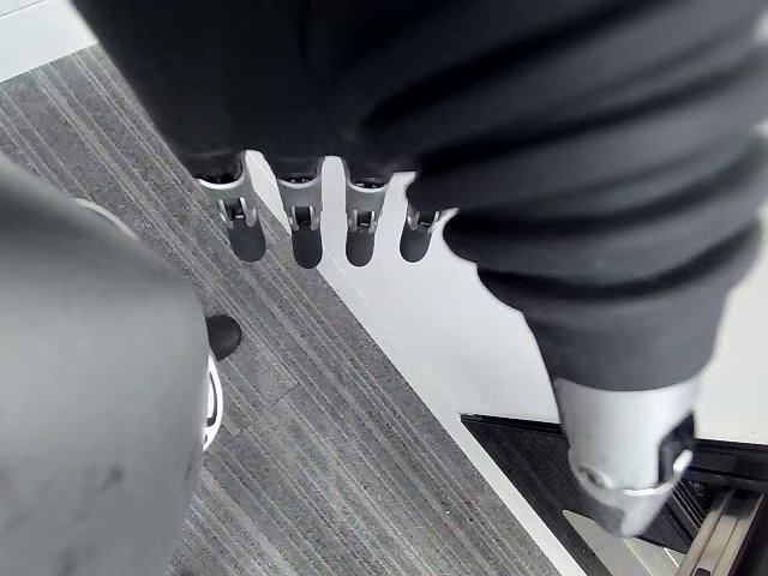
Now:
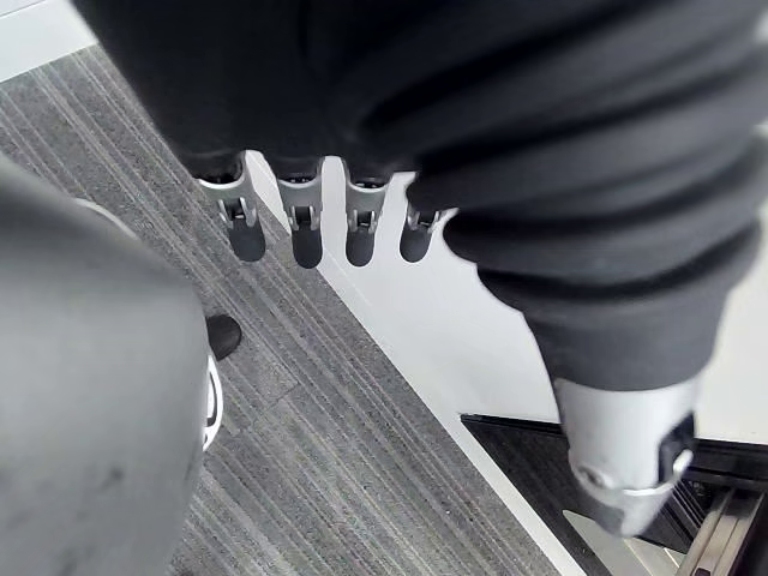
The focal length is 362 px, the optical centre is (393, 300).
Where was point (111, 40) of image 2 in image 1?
on the gripper
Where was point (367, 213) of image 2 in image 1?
on the gripper
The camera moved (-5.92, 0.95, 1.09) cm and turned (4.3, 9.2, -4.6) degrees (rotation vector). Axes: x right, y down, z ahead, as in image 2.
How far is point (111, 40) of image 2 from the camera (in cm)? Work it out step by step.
In image 1: it moves with the camera, so can't triangulate
Estimated depth ≈ 6.2 cm
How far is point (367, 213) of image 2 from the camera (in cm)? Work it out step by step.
In image 1: it moves with the camera, so can't triangulate
Estimated depth ≈ 16.9 cm
